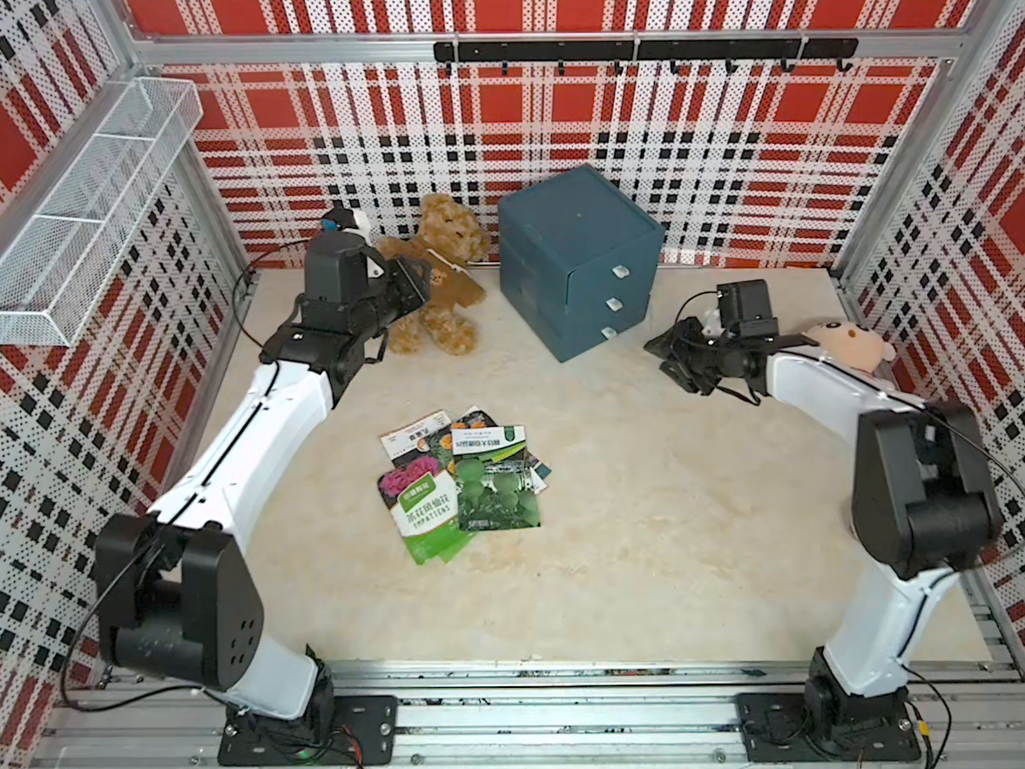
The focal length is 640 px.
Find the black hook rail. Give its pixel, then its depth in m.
(843, 51), 0.909 m
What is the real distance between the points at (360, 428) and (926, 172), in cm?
101.3
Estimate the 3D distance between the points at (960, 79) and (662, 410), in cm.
65.4
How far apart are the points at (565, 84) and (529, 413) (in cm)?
52.2
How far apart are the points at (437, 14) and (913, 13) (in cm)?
67.3
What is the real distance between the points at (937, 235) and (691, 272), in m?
0.407
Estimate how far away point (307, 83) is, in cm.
97.8
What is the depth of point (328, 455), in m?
0.987
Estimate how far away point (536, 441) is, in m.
1.012
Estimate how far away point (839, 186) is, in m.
1.135
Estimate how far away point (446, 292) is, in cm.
114.5
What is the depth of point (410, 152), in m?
1.091
